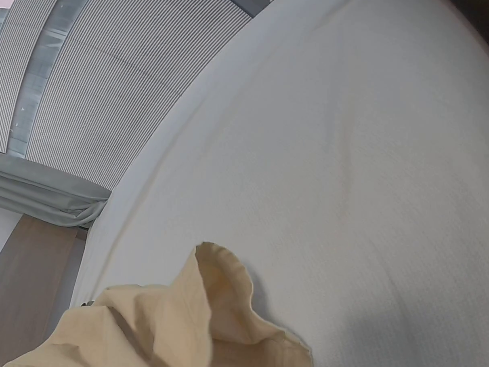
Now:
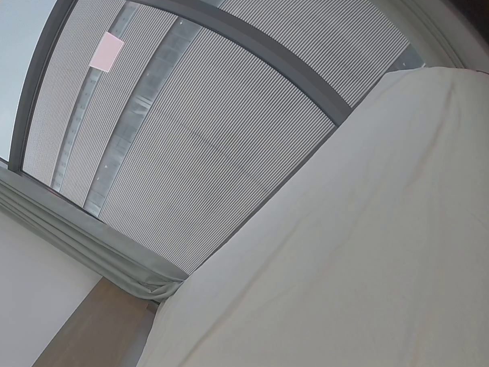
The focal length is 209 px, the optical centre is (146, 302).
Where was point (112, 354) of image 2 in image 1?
[47, 290]
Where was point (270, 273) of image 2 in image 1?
[176, 149]
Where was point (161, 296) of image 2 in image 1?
[87, 219]
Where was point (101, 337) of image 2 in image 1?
[33, 275]
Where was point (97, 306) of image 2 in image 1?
[22, 245]
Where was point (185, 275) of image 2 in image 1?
[109, 192]
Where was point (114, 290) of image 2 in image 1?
[37, 224]
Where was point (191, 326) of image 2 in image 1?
[111, 233]
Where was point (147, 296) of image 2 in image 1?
[73, 222]
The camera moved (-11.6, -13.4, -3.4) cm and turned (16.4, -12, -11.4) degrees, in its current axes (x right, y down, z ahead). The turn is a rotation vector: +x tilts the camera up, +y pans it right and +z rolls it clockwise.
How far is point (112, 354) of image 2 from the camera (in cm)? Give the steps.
Match in image 1: (47, 290)
Lens distortion: too large to triangulate
Depth ≈ 120.2 cm
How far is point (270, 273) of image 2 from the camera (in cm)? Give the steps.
Match in image 1: (176, 149)
Lens distortion: too large to triangulate
Depth ≈ 54.6 cm
